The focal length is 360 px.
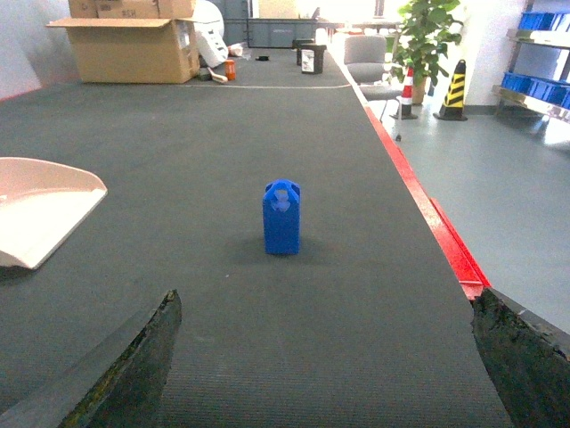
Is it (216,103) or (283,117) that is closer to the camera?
(283,117)

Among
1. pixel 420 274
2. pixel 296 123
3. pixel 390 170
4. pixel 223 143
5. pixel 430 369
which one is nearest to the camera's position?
pixel 430 369

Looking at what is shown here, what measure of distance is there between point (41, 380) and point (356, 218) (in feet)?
1.434

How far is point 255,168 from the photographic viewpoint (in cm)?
74.6

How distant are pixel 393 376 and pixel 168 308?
0.959 ft

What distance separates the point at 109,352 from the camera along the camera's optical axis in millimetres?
74

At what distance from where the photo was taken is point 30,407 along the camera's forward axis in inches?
2.42

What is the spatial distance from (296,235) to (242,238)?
95 millimetres

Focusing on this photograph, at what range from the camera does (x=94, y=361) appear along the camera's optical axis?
0.071 metres

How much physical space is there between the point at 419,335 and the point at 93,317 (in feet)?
1.132

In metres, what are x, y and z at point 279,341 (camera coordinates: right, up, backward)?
(-0.013, -0.119, -0.357)

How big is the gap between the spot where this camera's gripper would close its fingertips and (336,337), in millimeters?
280

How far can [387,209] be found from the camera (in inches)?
23.18

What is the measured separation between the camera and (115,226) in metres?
0.542

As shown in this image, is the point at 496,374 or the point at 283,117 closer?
the point at 496,374

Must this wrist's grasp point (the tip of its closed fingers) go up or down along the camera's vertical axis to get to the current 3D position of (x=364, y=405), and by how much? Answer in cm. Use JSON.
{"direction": "down", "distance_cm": 13.4}

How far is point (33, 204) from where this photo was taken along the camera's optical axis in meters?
0.588

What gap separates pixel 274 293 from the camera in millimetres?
414

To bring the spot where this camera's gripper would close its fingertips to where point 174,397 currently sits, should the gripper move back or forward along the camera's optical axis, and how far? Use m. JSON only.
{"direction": "forward", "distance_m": 0.211}

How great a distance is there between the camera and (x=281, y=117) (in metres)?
1.087

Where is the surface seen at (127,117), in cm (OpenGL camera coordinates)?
(-51.2, 32.9, -110.7)

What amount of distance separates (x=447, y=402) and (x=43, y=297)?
17.35 inches

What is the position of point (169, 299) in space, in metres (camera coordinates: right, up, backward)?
(-0.032, -0.020, -0.092)

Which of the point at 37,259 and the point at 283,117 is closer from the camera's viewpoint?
the point at 37,259

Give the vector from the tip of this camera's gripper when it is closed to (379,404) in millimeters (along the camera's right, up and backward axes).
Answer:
(66, -133, -205)

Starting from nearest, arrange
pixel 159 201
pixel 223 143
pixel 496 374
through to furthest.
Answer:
pixel 496 374 → pixel 159 201 → pixel 223 143

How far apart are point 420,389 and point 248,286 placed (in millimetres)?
210
